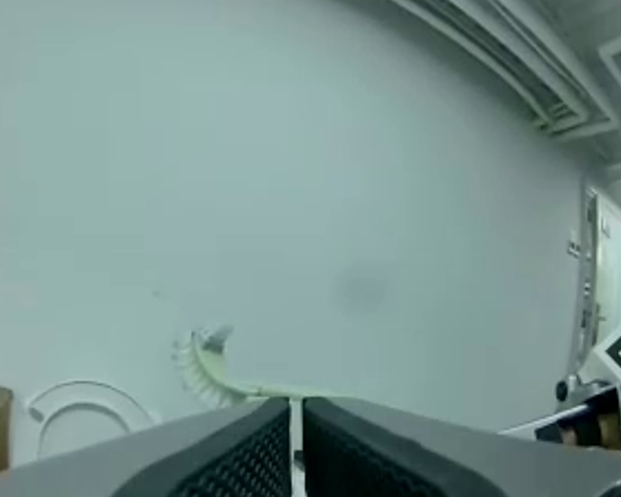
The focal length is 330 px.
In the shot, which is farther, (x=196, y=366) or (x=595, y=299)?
(x=595, y=299)

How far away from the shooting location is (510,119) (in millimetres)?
1915

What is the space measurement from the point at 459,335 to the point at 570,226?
1.542 m

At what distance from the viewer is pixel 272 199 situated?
3.793 feet

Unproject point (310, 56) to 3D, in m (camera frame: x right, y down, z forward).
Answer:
(0.007, -0.784, 1.255)

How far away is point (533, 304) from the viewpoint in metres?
1.895

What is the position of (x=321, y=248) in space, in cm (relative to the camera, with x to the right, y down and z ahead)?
(4.1, 0.0, 122.9)

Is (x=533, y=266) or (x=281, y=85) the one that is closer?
(x=281, y=85)

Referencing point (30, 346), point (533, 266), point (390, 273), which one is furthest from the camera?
point (533, 266)

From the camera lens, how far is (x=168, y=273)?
3.246 ft

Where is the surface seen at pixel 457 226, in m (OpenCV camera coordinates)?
(0.720, -0.106, 1.579)

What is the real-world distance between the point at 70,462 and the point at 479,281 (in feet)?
6.029

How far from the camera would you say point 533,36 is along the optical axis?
136.7 cm

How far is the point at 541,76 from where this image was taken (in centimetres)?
157.2

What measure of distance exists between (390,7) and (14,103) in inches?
67.29

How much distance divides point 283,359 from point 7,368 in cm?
89.0

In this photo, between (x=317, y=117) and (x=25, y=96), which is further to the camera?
(x=317, y=117)

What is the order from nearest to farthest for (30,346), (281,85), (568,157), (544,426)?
(544,426) → (30,346) → (281,85) → (568,157)

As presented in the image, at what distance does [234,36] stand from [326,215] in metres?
0.767

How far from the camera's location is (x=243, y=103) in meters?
1.123

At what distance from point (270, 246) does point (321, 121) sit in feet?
1.762

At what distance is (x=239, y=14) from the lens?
1.124 metres

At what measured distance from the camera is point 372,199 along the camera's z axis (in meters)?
1.347
